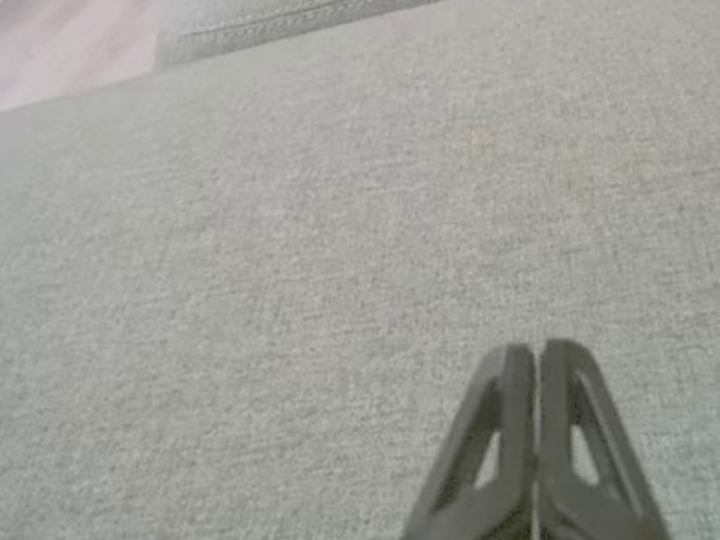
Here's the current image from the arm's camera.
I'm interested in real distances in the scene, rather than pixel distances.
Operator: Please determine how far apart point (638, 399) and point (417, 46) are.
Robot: About 20 centimetres
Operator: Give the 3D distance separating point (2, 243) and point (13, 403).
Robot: About 9 centimetres
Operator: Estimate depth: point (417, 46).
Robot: About 34 centimetres
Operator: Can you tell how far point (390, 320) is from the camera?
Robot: About 21 centimetres
